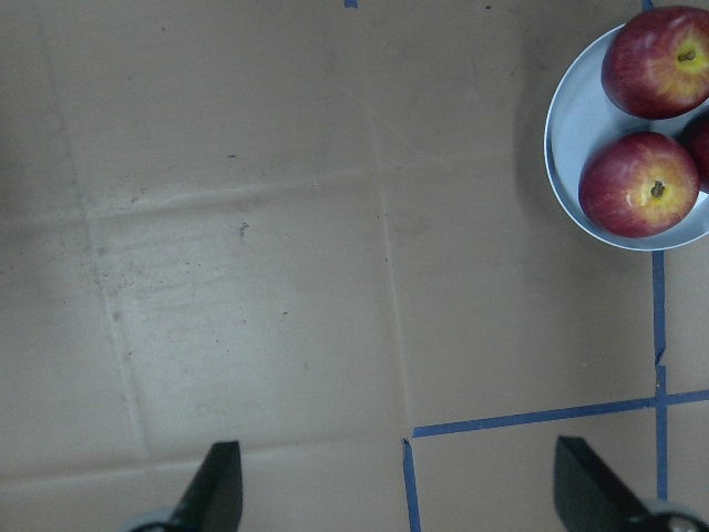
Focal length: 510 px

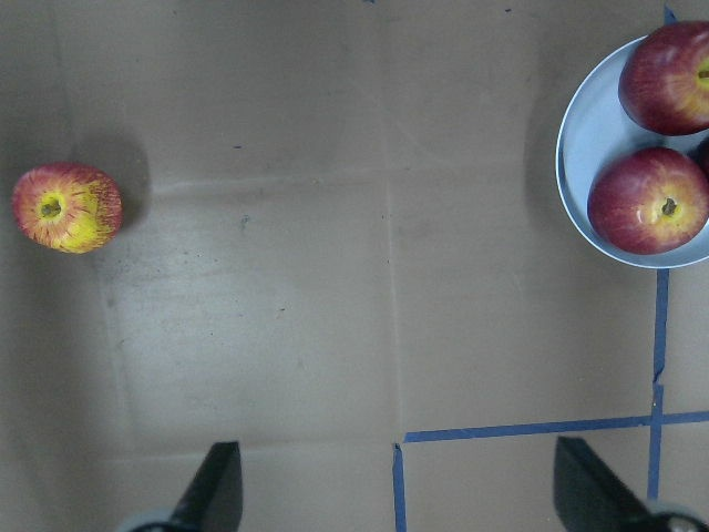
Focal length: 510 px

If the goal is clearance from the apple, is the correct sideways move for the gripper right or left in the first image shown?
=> left
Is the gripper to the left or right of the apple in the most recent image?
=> right
